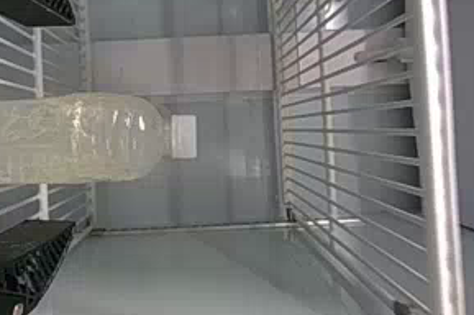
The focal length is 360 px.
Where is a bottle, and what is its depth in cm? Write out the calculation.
Position in the image: (91, 136)
Edges: (74, 96), (76, 182)
Apparent size = √((76 - 74)² + (182 - 96)²) = 86 px
Physical size ≈ 5.8 cm
Depth = focal length × physical size / apparent size = 360 × 5.8 / 86 = 24.3 cm
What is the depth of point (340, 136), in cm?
53.5
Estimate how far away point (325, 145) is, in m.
0.349
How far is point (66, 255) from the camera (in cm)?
40.3
